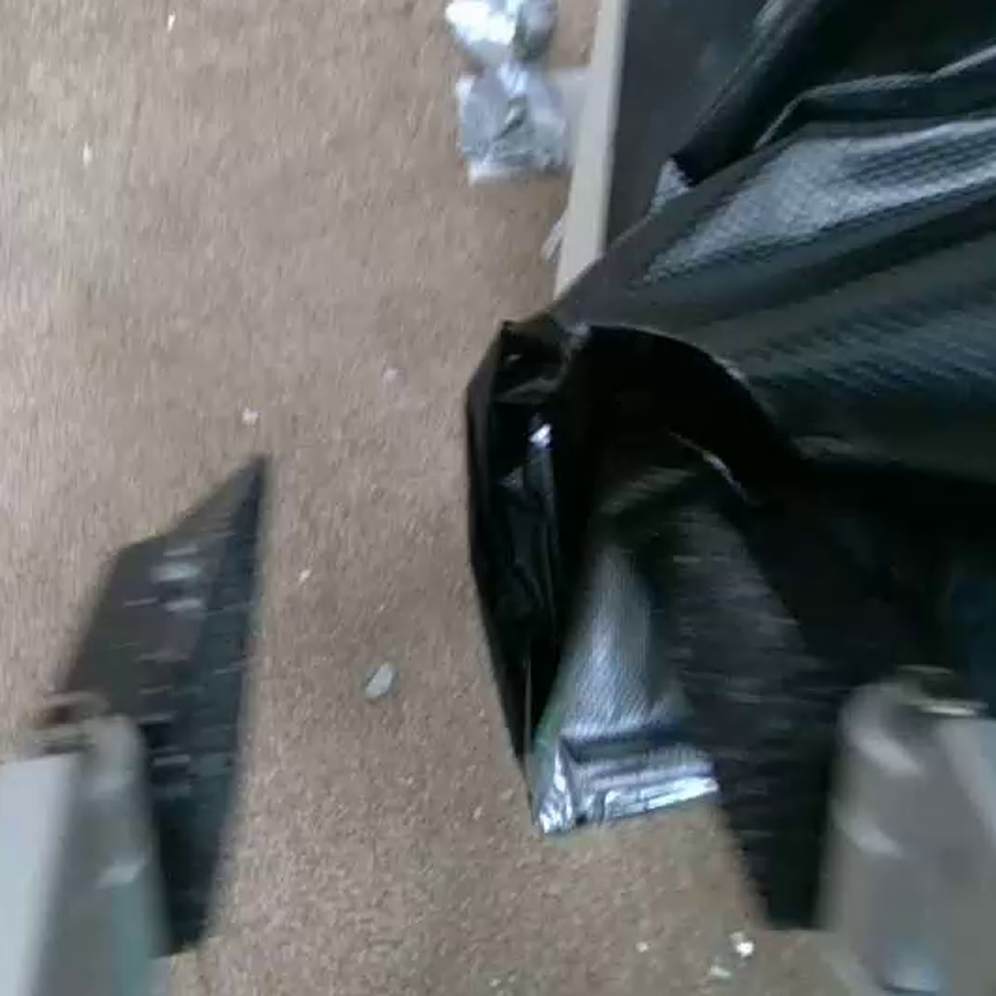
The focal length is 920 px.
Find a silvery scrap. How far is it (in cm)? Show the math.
Position in the image: (503, 79)
Edge pixels: (456, 84), (549, 74)
Size in pixels = √((549 − 456)² + (84 − 74)²) = 94 px
Real size ≈ 5.2 cm
Distance from the camera = focal length × real size / size in pixels = 920 × 5.2 / 94 = 50.9 cm
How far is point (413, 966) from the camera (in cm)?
36.8
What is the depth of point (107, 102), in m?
0.495
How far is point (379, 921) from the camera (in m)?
0.373
